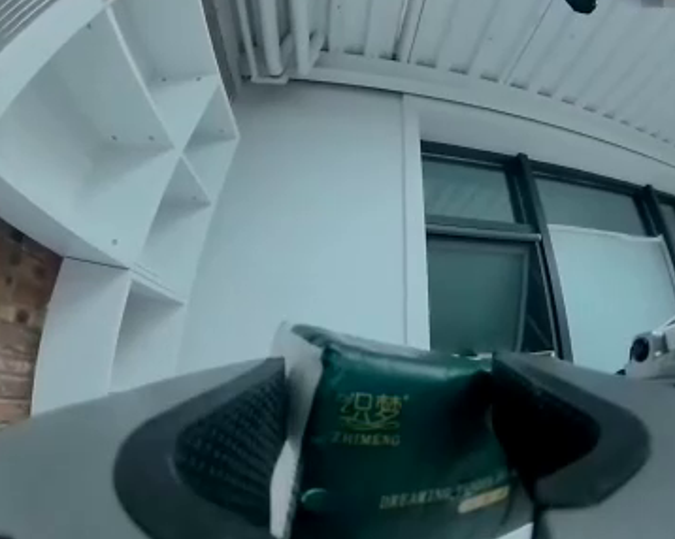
Question: What's the difference between how far the spot at pixel (576,223) is and how far the spot at pixel (176,6) is from the camera? Report lengths in m.
Answer: ~1.13 meters

Question: What's the depth of the spot at pixel (251,157) in this frame? Report lengths in m.
Answer: ~1.36 meters

Question: Pick the nearer of the spot at pixel (312,441) and the spot at pixel (306,140).
Answer: the spot at pixel (312,441)

Question: Please tell me the depth of the spot at pixel (494,328) as seen from the camera. Report lengths in m.
Answer: ~1.52 meters

Question: Camera-to-spot at pixel (168,351) range? Report lengths in m.
Answer: ~0.77 meters

Question: Using depth, how far is the spot at pixel (251,157) from the spot at pixel (494,328)? Report lengths in m.
Answer: ~1.65 meters

